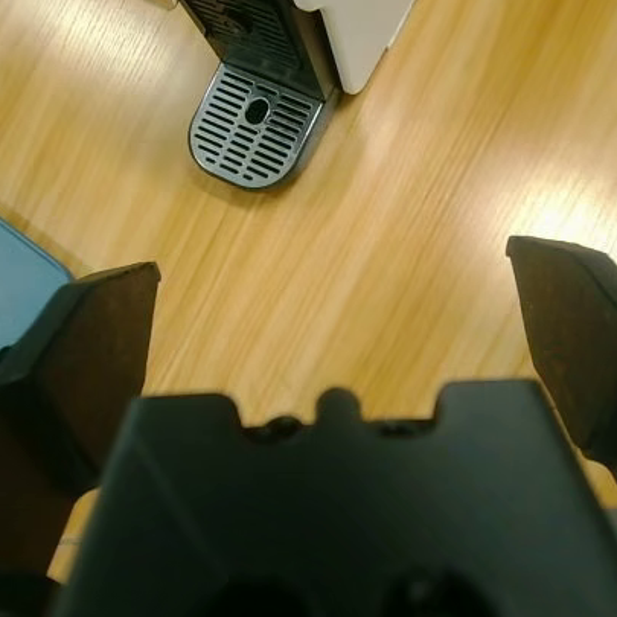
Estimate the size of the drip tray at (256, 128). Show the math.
Physical size: about 8.6 cm
Edges: (196, 110), (307, 154)
Size in pixels = sqrt((307 - 196)^2 + (154 - 110)^2) = 119 px
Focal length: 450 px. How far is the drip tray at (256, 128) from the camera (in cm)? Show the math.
Distance = focal length * physical size / size in pixels = 450 * 8.6 / 119 = 32.5 cm
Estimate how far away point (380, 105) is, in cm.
32.2
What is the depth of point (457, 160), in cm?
30.8
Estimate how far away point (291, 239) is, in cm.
32.3
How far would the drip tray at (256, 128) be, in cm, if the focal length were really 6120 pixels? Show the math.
Distance = focal length * physical size / size in pixels = 6120 * 8.6 / 119 = 442.3 cm
